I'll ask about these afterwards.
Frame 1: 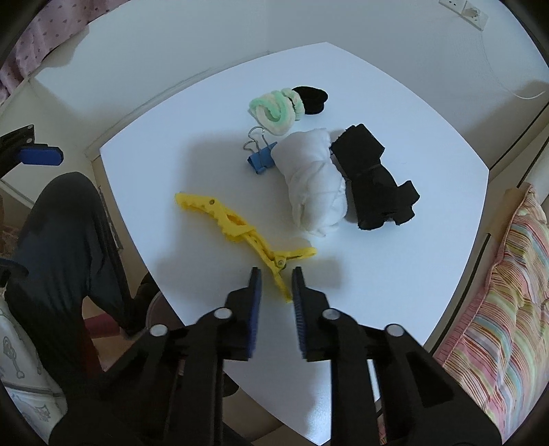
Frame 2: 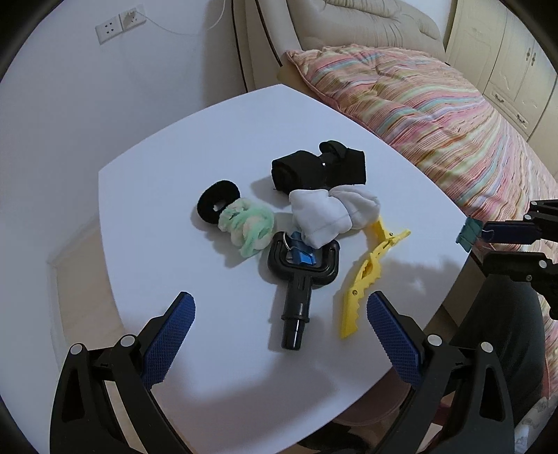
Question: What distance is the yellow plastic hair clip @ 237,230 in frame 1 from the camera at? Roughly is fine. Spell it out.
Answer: Thirteen centimetres.

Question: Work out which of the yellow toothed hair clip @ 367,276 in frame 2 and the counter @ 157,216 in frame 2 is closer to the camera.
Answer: The yellow toothed hair clip.

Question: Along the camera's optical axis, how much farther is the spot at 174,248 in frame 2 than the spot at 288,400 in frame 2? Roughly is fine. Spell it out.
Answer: Five centimetres.

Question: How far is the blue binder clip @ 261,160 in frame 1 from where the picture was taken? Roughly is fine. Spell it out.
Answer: Fifteen centimetres.

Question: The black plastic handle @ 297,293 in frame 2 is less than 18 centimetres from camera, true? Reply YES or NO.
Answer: YES.

